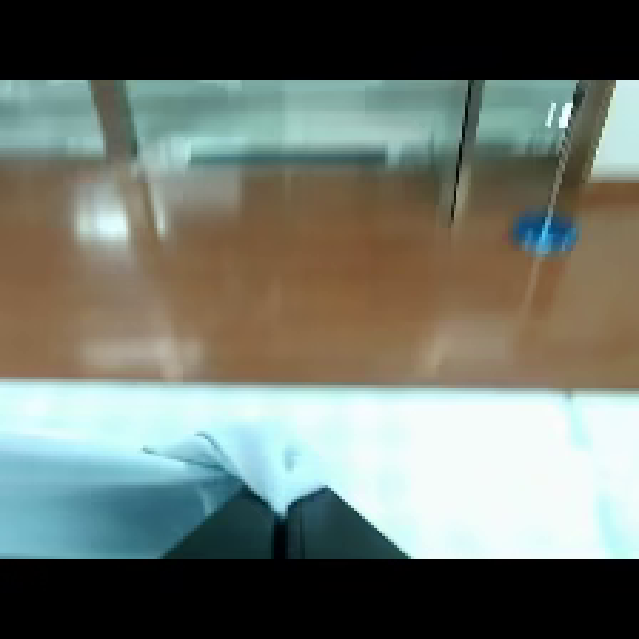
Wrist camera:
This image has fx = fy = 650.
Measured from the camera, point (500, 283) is 109.5 centimetres away.
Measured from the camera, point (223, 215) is 128.6 centimetres away.
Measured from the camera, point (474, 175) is 136.1 centimetres away.
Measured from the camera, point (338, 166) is 141.0 centimetres away.
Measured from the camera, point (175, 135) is 147.6 centimetres away.
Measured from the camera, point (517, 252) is 115.9 centimetres away.
